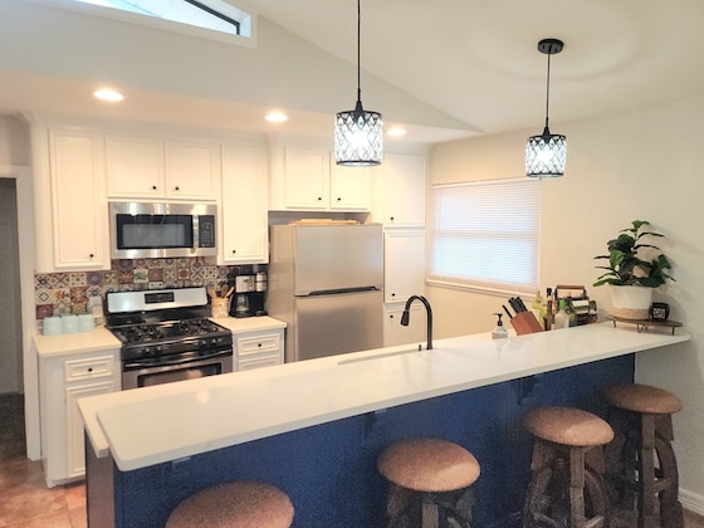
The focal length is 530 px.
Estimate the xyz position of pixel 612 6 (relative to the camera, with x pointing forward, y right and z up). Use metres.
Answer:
(2.25, 1.13, 1.11)

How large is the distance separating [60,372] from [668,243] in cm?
369

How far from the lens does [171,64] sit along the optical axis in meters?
2.76

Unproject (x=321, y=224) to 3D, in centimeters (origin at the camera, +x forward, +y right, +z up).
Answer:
(403, -24, 30)

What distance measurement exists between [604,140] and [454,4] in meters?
1.49

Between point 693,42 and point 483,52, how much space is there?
3.20 feet

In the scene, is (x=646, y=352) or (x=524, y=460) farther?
(x=646, y=352)

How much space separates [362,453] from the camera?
2.22 meters

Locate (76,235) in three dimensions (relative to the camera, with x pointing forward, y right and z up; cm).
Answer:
(345, -179, 19)

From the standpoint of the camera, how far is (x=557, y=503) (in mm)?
2803

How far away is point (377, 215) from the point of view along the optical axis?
4487mm

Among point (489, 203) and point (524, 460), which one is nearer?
point (524, 460)

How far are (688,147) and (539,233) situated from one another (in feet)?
3.65

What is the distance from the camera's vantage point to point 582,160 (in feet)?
11.4

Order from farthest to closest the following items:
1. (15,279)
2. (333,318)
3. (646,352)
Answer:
(15,279) → (333,318) → (646,352)

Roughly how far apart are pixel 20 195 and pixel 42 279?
58 cm

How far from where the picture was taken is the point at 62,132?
3337 mm

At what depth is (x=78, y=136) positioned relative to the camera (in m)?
3.40

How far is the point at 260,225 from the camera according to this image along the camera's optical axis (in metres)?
4.09

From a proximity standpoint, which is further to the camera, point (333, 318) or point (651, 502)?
point (333, 318)

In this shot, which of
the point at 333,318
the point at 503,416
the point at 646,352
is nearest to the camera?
the point at 503,416

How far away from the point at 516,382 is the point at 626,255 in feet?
3.52

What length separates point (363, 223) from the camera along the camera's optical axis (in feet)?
15.0
